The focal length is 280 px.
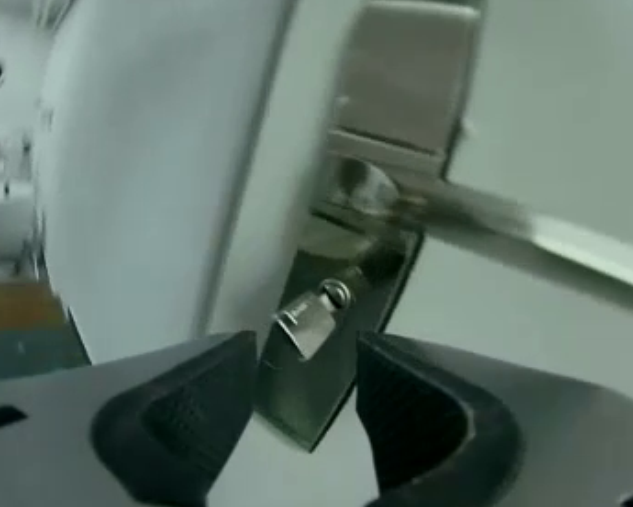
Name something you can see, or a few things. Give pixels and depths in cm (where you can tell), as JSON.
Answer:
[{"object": "handle", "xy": [538, 230]}, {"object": "lock plate", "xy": [408, 85], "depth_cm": 13.1}]

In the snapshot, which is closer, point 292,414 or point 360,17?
point 360,17

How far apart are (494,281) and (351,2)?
19.2 centimetres

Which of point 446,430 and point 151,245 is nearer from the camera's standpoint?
point 446,430

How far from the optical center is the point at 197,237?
16.19 inches

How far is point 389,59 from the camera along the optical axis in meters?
0.133

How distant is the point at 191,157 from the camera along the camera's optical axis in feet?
1.334

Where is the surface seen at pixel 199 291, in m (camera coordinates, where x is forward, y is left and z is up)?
(0.419, 0.183, -0.063)

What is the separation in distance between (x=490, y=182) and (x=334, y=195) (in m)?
0.086

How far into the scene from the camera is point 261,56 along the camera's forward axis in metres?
0.307

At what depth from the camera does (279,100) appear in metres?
0.172

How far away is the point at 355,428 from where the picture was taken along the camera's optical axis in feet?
0.603

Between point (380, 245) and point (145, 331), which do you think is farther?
point (145, 331)

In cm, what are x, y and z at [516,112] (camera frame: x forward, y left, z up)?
(11.5, -10.6, 6.8)

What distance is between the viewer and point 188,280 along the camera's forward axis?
1.426 feet

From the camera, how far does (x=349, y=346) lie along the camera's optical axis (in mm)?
169

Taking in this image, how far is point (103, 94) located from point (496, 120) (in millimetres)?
1093
